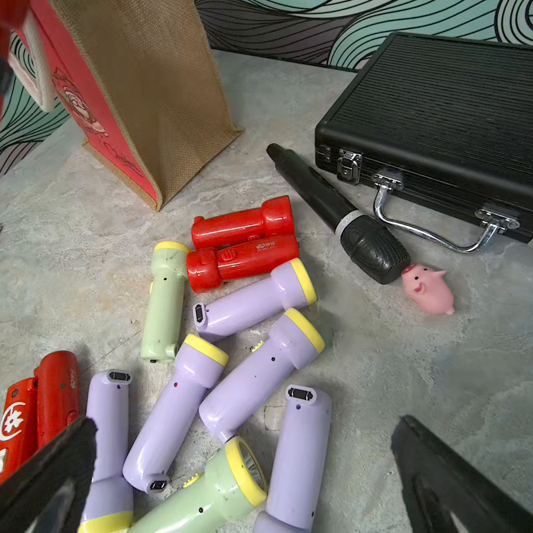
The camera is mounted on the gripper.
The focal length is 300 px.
Q1. In the camera image, with column numbers increasing leftward, does the lilac torch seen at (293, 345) have a smaller or larger column number than the gripper?
(1) larger
(2) smaller
A1. (2)

Q2. If the photo is rotated 90 degrees clockwise, which ends up farther right: the lilac torch or the crescent-marked red flashlight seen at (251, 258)?
(1) the lilac torch
(2) the crescent-marked red flashlight
A2. (2)

Q3. Seen from the camera, to align the gripper with the lilac torch, should I move the lilac torch right or left?
(1) right
(2) left
A3. (2)

